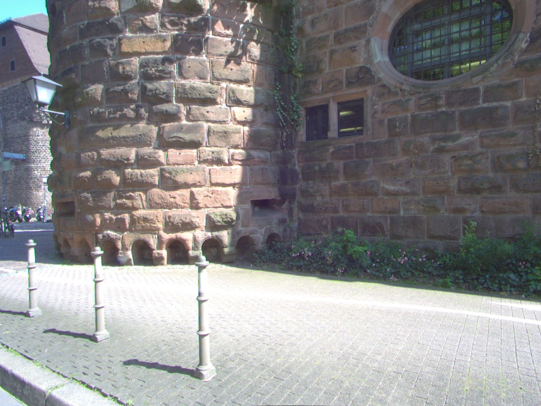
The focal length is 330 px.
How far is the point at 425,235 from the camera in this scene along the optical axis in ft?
21.3

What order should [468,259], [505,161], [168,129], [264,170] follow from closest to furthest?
1. [468,259]
2. [505,161]
3. [168,129]
4. [264,170]

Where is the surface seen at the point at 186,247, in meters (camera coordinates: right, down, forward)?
(-1.72, 0.89, 6.94)

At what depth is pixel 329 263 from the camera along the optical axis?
6.02m

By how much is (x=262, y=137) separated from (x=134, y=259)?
12.1 feet

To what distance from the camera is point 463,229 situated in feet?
19.9

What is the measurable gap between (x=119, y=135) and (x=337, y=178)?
15.4 feet

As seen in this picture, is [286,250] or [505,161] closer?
[505,161]

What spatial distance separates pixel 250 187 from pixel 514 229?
509cm

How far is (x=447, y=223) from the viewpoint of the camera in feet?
20.4

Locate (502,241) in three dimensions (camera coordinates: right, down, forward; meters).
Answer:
(4.10, 0.65, 5.63)

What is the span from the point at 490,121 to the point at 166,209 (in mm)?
6384

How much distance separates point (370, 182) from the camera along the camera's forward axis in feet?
23.2

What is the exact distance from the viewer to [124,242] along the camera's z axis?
275 inches

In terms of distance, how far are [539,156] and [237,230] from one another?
18.8ft

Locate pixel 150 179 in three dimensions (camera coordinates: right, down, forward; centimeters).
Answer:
(-240, -45, 682)

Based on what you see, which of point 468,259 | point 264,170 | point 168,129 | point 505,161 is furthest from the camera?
point 264,170

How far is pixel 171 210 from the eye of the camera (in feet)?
22.7

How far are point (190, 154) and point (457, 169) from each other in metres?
5.26

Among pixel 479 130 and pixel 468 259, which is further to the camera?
pixel 479 130

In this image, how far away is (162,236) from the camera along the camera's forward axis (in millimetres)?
6893

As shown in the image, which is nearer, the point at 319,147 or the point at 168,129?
the point at 168,129

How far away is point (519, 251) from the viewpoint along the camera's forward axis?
5.11 metres
